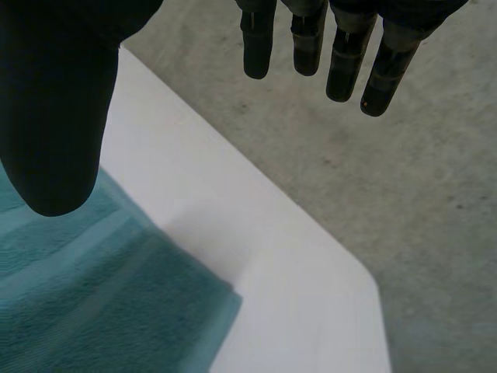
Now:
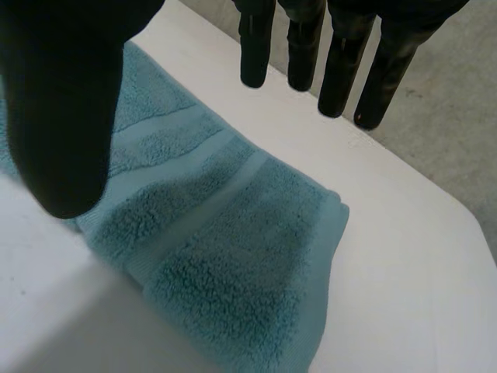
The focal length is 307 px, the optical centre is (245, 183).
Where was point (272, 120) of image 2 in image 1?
[185, 186]
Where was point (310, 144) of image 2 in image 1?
[222, 213]
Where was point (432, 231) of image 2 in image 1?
[330, 306]
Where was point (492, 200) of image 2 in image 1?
[390, 267]
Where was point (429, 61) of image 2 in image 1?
[344, 137]
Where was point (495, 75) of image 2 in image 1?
[394, 158]
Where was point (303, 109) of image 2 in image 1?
[224, 169]
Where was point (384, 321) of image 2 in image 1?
out of view
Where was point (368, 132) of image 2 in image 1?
[288, 192]
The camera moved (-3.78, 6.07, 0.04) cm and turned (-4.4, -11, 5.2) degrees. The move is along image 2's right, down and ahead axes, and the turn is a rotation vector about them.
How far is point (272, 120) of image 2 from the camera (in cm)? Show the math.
Same point in image 1: (185, 186)
Lens distortion: small
Corrected for the turn = (185, 186) rotated by (4.4, 11, -5.2) degrees = (244, 165)
Shift in y = 165 − 120 = 45 px
Pixels from centre = 165 − 183 = -18 px
Depth = (focal length × move down − pixels from centre × move ahead) ÷ shift = (307 × 6.07 − (-18) × 0.04) ÷ 45 = (1863.49 − (-0.72)) ÷ 45 = 1864.21 ÷ 45 = 41.4 cm
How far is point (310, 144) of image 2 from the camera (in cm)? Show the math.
Same point in image 1: (222, 213)
Lens distortion: small
Corrected for the turn = (222, 213) rotated by (4.4, 11, -5.2) degrees = (283, 189)
Shift in y = 189 − 144 = 45 px
Pixels from centre = 189 − 183 = 6 px
Depth = (focal length × move down − pixels from centre × move ahead) ÷ shift = (307 × 6.07 − 6 × 0.04) ÷ 45 = (1863.49 − 0.24) ÷ 45 = 1863.25 ÷ 45 = 41.4 cm
